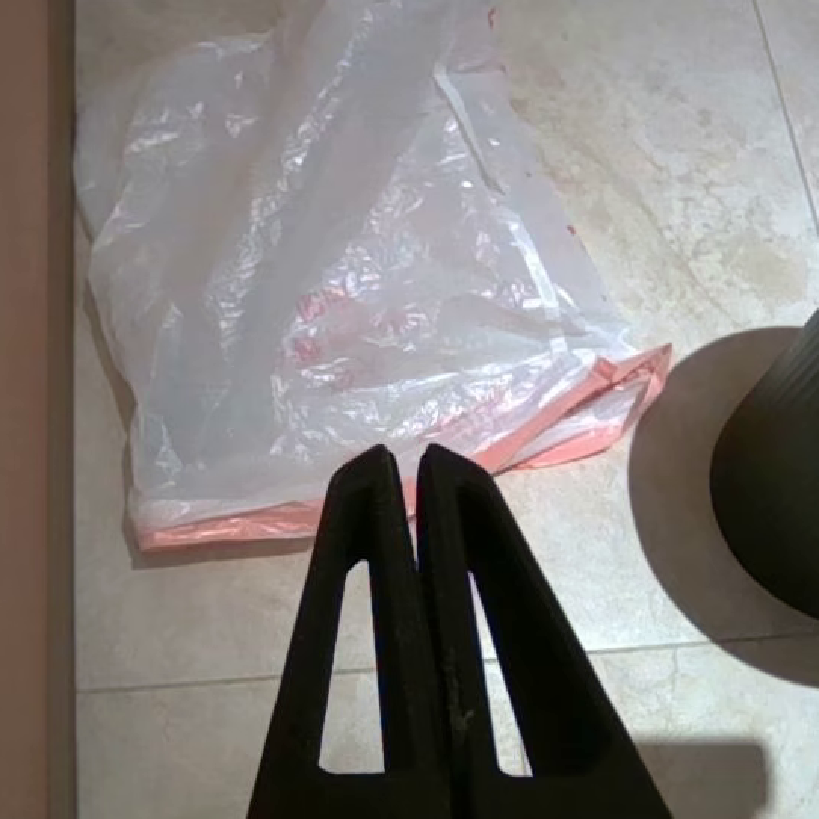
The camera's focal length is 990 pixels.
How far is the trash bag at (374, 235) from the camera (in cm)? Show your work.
Actual span: about 37.2 cm
Endpoints: (98, 315), (550, 185)
Apparent span = sqrt((550 - 98)^2 + (315 - 185)^2) = 470 px
Distance from the camera = focal length * actual span / apparent span = 990 * 37.2 / 470 = 78.4 cm
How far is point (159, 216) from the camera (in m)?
0.743
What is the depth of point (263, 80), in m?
0.781
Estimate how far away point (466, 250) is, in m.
0.773
